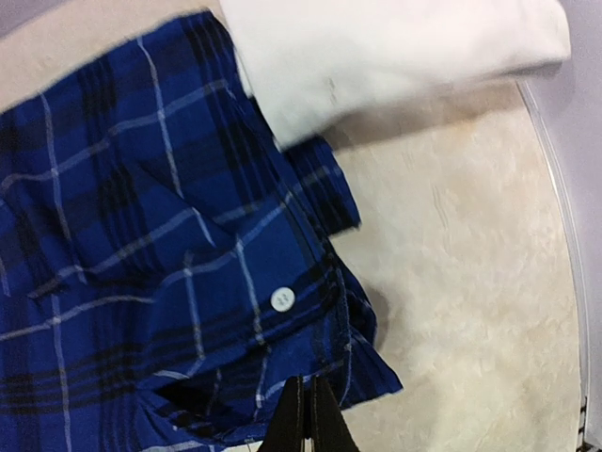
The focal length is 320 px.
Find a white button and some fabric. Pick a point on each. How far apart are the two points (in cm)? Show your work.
White button: at (283, 297), depth ≈ 21.0 cm
Fabric: at (157, 216), depth ≈ 22.5 cm
Difference in the image plane ≈ 11.1 cm
Depth difference = 22.5 − 21.0 = 1.5 cm
Distance = √(difference in the image plane² + depth difference²) = √(11.1² + 1.5²) = 11.2 cm
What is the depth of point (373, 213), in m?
0.24
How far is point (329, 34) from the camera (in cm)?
17.9
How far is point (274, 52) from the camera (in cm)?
18.6
